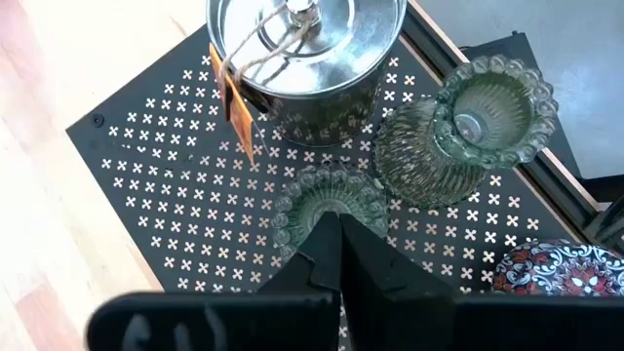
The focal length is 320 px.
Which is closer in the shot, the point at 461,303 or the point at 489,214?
the point at 461,303

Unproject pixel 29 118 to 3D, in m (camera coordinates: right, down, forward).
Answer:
(-0.337, -0.067, 0.376)

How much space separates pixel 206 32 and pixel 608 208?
0.373m

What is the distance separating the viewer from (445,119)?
0.110 meters

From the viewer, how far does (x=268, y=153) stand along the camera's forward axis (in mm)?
205

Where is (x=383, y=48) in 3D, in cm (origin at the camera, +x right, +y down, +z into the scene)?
(2.6, -4.4, 11.0)

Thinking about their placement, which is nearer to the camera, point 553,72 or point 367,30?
point 367,30

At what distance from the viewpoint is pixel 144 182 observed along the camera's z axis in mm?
210

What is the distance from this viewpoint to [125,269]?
1.129 feet

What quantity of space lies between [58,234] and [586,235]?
0.544 meters

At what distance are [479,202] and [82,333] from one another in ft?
1.350

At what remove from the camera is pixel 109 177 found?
0.212 meters

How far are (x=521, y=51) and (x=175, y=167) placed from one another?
76.7cm

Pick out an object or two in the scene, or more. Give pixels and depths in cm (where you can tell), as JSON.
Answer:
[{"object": "orange tag", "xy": [240, 119], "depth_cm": 12.1}, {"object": "olive-green glass holder", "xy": [331, 198]}]

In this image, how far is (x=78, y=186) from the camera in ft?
1.183

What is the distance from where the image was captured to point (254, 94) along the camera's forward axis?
0.123 metres

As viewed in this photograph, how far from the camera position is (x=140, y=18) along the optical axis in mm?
378

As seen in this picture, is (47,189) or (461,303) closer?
(461,303)
